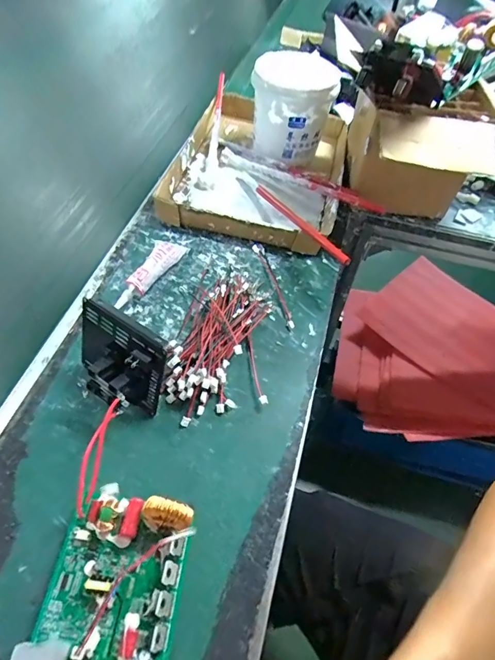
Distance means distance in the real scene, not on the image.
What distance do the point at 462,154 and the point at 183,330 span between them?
1.395 ft

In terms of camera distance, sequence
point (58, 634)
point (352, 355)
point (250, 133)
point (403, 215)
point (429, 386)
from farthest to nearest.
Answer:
1. point (352, 355)
2. point (429, 386)
3. point (250, 133)
4. point (403, 215)
5. point (58, 634)

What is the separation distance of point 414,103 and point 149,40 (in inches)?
31.93

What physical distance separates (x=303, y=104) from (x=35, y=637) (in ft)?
2.096

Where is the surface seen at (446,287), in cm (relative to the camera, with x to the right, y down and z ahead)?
(51.3, -11.0, 105.4)

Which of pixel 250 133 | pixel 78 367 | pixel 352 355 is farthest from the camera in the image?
pixel 352 355

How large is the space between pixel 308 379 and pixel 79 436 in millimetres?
231

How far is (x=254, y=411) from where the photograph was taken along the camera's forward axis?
405mm

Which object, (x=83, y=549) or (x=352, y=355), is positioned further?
(x=352, y=355)

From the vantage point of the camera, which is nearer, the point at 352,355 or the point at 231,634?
the point at 231,634

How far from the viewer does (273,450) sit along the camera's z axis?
15.05 inches

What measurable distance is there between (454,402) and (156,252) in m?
0.725

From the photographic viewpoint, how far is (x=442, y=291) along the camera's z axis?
3.457 ft

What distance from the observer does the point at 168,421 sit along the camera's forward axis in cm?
39.2

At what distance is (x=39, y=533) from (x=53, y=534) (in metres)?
0.011

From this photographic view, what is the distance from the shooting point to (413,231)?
1.953 feet

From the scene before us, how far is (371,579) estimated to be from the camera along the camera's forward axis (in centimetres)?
47.0

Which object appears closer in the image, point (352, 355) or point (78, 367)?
point (78, 367)

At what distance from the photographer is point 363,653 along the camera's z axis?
457 millimetres

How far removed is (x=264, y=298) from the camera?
1.505 ft

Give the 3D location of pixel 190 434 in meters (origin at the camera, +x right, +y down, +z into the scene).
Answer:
(-0.054, 0.099, 0.386)

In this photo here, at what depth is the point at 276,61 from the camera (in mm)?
608

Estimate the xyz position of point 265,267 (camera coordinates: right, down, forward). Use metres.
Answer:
(0.023, -0.080, 0.519)
